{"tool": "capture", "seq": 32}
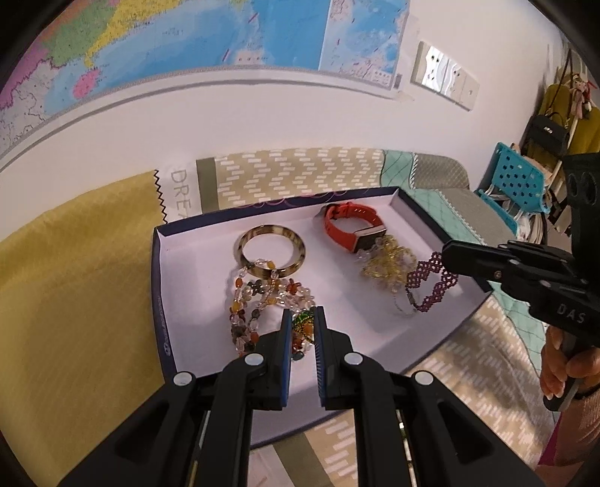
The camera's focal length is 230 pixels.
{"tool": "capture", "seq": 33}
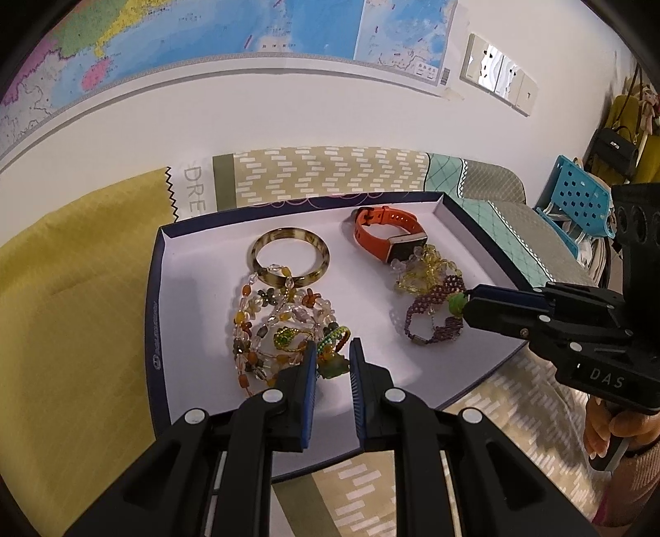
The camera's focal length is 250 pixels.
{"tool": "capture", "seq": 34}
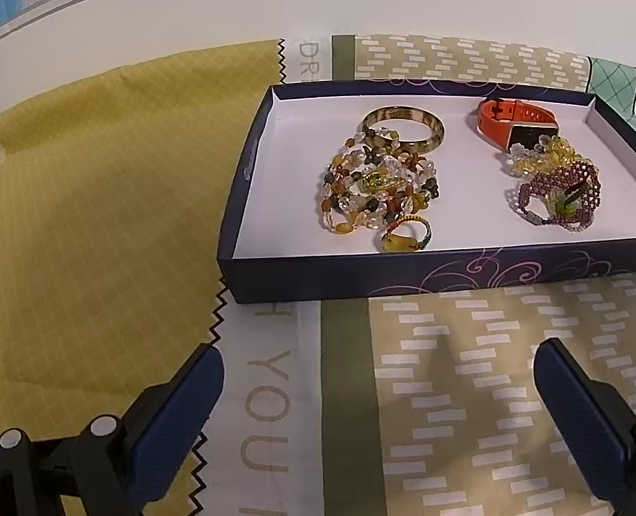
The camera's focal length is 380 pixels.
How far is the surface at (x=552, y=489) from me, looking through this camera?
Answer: 4.3 in.
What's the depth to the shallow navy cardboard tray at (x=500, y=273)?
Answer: 6.5 in.
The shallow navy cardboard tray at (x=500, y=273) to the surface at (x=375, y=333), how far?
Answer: 2.6 in.
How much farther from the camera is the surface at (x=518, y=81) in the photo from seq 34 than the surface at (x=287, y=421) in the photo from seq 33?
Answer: 10.4 in.
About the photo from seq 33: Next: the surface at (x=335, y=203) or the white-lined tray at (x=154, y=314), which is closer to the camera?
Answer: The white-lined tray at (x=154, y=314).
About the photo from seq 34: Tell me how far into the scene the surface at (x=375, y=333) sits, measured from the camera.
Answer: 6.6 in.
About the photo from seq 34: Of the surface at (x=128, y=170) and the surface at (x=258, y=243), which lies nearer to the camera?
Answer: The surface at (x=258, y=243).
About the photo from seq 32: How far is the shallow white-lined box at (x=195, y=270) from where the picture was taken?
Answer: 7.3 in.
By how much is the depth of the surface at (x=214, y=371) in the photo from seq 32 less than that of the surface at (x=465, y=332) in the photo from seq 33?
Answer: 1.7 in.
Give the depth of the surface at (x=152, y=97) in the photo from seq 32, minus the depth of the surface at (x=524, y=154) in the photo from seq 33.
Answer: -10.0 in.
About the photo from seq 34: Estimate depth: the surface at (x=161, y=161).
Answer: 11.2 in.
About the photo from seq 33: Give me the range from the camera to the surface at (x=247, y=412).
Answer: 2.8 in.
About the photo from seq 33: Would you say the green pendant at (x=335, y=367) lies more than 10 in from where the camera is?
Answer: No.
